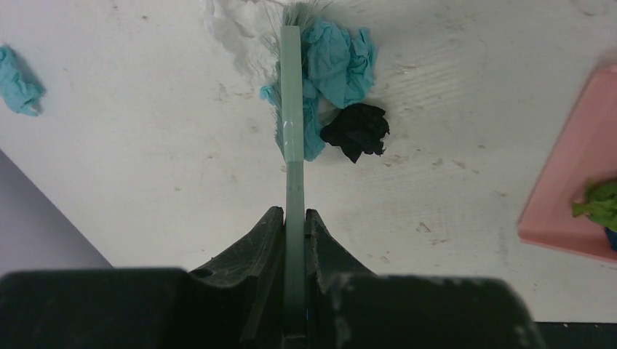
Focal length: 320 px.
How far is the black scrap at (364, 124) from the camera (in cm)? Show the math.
Real size ≈ 4.3 cm
Opposite edges: (344, 152), (377, 107)
Apparent size = √((377 − 344)² + (152 − 107)²) = 56 px
Distance from the camera = focal length × real size / apparent size = 320 × 4.3 / 56 = 24.6 cm
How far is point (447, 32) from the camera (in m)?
0.201
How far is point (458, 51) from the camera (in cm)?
20.6
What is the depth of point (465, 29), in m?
0.198
